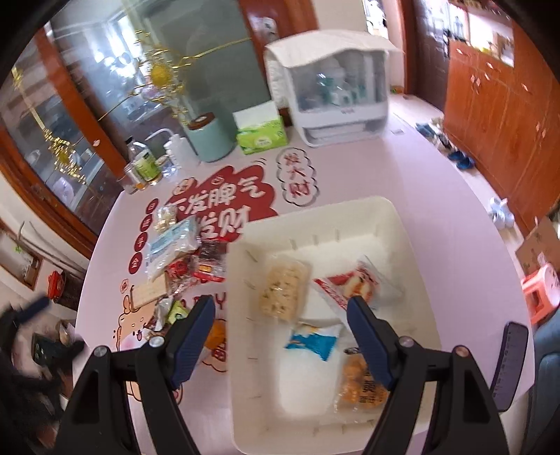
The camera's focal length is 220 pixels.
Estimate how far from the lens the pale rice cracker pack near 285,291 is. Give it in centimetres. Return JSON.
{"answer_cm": 30.2}
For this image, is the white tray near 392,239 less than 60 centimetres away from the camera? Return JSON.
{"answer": true}
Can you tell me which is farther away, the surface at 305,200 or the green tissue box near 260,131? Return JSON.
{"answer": "green tissue box near 260,131"}
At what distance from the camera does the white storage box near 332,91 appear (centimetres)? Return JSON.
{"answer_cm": 39.9}
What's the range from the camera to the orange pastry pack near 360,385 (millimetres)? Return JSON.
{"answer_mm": 197}
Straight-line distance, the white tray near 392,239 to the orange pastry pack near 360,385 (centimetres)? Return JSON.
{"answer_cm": 20.8}
